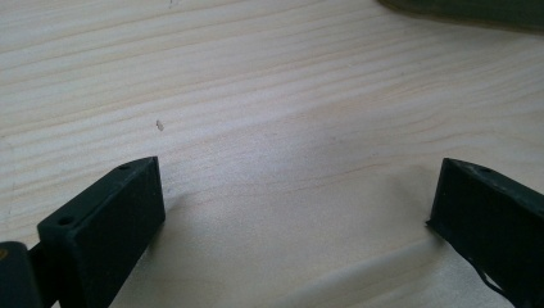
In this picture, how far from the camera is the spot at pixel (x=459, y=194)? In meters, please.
0.076 meters
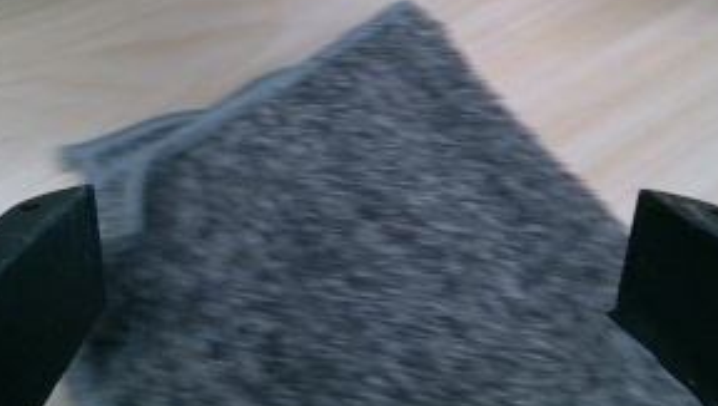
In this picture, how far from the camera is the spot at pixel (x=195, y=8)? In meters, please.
0.196 meters
